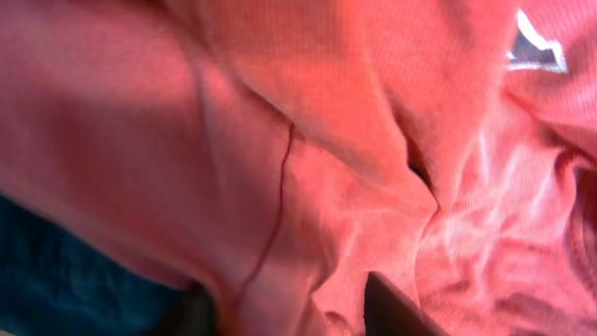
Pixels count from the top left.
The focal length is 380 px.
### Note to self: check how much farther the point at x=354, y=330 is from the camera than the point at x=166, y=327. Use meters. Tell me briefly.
By about 0.055 m.

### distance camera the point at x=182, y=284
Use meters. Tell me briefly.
It's about 0.104 m away.

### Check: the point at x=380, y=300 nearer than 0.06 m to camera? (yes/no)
no

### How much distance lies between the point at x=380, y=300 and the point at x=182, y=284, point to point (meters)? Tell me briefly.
Looks like 0.056 m.

